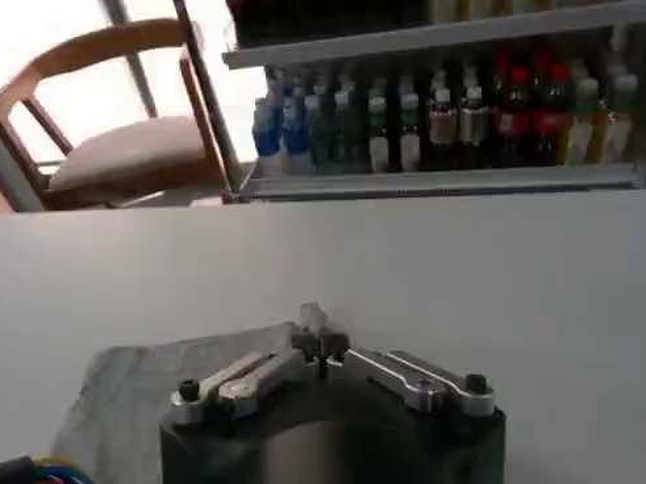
[request] distance from the surface at (170,267) to the shelves seen at (447,120)? Don't use digits.
[reply] eight hundred forty-five millimetres
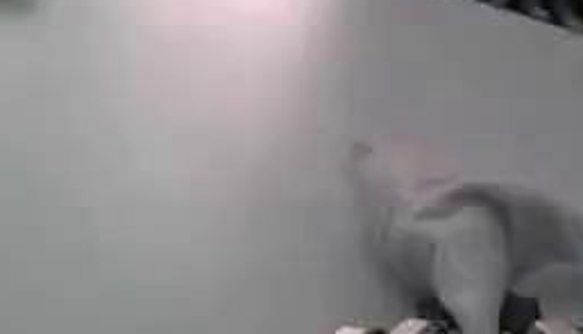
[request] distance from the surface at (332,89) to the surface at (137,314)? Don't use digits.
[reply] one hundred eighty-three millimetres
